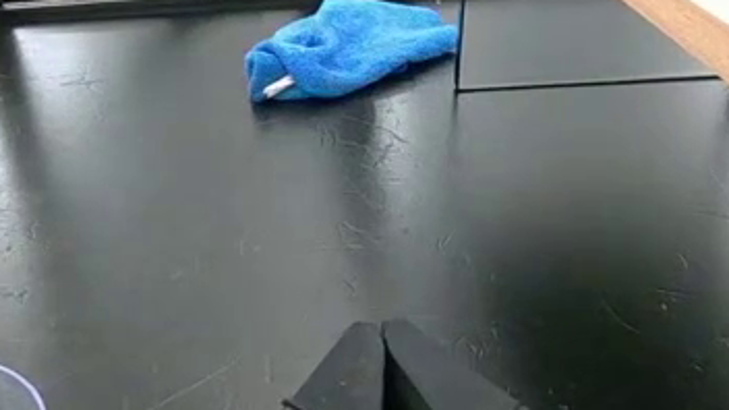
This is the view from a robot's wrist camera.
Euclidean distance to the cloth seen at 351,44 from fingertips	42.4cm.
